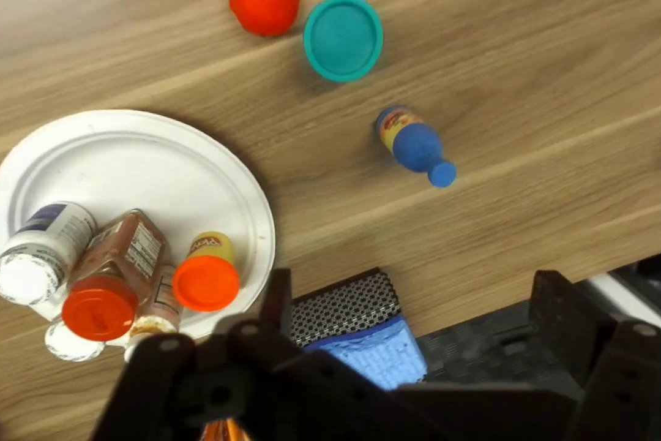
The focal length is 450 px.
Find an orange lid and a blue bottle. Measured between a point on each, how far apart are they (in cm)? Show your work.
Orange lid: pixel (101, 302), depth ≈ 28.5 cm
Blue bottle: pixel (409, 136), depth ≈ 30.8 cm
Offset in the image plane ≈ 22.7 cm
Depth offset = 30.8 − 28.5 = 2.3 cm
Total distance = √(offset in the image plane² + depth offset²) = √(22.7² + 2.3²) = 22.8 cm
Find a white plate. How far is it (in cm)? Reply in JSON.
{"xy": [115, 161], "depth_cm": 34.8}
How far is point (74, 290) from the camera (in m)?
0.283
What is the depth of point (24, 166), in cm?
32.4
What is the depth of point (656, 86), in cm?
39.0
